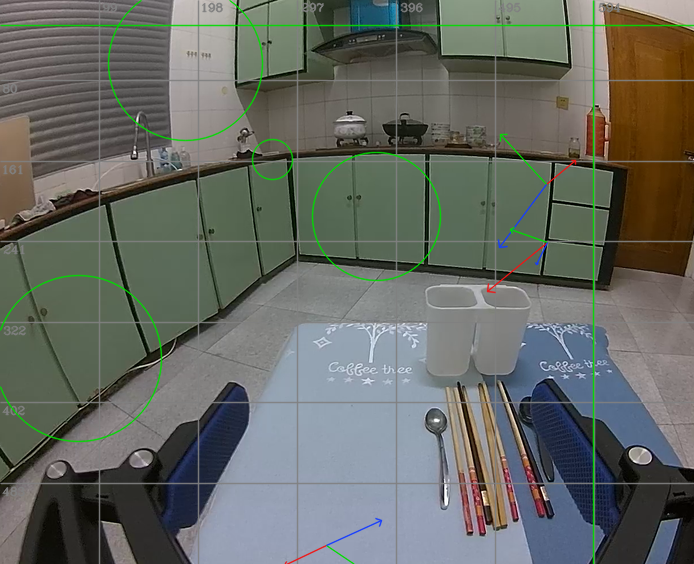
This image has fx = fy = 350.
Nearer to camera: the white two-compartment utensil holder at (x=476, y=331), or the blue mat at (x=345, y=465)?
the blue mat
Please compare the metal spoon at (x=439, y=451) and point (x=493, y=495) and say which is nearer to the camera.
point (x=493, y=495)
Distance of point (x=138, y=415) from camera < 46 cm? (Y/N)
N
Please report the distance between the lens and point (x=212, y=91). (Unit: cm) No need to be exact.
214 cm
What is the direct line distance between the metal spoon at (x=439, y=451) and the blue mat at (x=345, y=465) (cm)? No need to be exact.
11 cm
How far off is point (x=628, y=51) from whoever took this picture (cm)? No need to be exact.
144 cm
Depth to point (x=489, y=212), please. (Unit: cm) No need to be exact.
189 cm
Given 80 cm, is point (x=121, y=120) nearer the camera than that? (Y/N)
N
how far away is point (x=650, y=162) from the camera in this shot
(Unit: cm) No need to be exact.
170 cm
